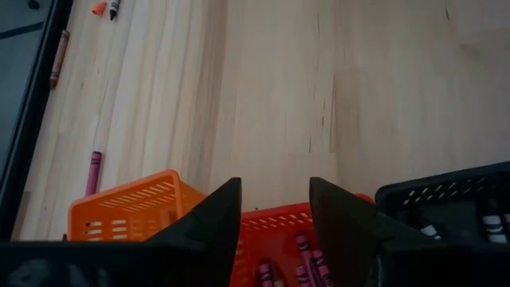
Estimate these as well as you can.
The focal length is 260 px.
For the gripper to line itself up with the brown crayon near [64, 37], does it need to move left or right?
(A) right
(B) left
(B) left
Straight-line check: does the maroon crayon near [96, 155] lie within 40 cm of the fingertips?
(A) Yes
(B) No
(A) Yes
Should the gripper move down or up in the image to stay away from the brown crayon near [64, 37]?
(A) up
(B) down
(B) down
